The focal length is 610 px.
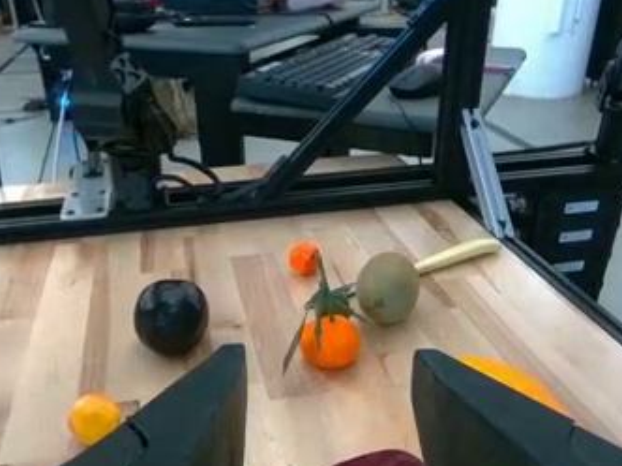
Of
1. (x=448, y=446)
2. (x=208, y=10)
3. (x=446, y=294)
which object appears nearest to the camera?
(x=448, y=446)

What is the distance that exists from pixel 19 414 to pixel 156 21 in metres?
0.857

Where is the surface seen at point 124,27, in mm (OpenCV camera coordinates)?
(-317, -349, 1027)

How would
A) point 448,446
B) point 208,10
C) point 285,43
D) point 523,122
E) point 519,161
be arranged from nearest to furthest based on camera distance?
point 448,446, point 519,161, point 285,43, point 208,10, point 523,122

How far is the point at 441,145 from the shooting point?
0.719 meters

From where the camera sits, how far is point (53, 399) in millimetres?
408

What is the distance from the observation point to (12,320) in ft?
1.623

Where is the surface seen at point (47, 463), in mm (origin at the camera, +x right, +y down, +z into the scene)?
(-162, 141, 355)

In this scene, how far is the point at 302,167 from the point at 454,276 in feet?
0.699

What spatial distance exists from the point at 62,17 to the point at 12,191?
11.28 inches

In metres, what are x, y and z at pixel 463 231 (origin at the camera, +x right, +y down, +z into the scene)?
(0.161, -0.001, 0.654)

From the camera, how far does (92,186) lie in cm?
70.8

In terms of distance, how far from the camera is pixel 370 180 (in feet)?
2.460

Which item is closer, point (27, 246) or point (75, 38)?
point (75, 38)

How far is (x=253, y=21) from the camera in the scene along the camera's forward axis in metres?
1.101

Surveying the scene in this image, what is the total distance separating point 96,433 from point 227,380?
1.031ft

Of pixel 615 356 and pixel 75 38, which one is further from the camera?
pixel 75 38

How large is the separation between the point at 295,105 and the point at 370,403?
544mm

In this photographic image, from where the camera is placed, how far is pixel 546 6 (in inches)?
171.81

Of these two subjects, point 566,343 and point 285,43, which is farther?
point 285,43

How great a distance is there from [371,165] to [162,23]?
527 millimetres

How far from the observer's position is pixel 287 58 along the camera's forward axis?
102.3 cm

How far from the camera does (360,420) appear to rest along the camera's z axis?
0.394 metres
